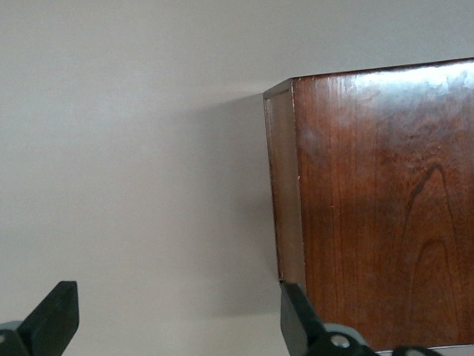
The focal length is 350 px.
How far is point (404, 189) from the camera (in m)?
0.396
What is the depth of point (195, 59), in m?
0.586
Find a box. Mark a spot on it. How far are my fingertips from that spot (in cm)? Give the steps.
Where the fingertips would meet: pixel (179, 301), depth ≈ 16.4 cm
Box: pixel (385, 211), depth ≈ 39.9 cm
Forward = object depth − fingertip depth = 39.9 − 16.4 = 23.5 cm
Right of the fingertips ≈ 22.4 cm
Down from the fingertips ≈ -1.4 cm
Total distance = √(forward² + right² + down²) = √(23.5² + 22.4² + (-1.4)²) = 32.5 cm
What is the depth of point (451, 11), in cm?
56.3
